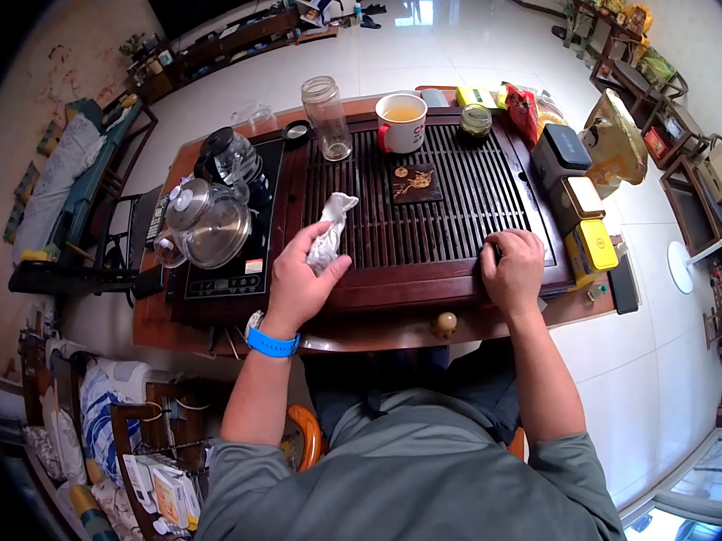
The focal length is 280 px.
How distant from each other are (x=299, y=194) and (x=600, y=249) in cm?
54.2

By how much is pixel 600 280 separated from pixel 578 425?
32.9cm

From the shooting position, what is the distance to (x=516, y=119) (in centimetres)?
48.7

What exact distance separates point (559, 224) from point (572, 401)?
0.995 ft

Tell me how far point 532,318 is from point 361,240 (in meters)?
0.290

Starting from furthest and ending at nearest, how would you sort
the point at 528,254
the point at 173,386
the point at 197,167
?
the point at 173,386
the point at 197,167
the point at 528,254

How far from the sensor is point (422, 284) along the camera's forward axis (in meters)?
0.391

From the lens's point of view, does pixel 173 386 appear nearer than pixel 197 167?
No

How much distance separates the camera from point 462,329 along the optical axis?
47.7cm

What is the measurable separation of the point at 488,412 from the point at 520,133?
2.016ft

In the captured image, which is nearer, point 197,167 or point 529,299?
point 529,299

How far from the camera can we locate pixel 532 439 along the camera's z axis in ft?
0.954

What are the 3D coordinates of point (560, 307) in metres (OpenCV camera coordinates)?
(0.371, 0.072, 0.417)

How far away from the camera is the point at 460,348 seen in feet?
3.605

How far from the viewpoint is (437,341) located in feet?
1.472

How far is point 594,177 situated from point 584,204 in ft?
0.366

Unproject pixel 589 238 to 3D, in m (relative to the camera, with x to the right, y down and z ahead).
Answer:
(0.360, -0.050, 0.326)

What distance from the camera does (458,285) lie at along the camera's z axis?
381 mm

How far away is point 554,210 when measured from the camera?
1.341ft

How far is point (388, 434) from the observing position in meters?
0.357

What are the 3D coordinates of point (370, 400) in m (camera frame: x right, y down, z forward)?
(0.015, 0.270, 0.529)

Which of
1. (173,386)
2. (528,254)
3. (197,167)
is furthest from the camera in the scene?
(173,386)
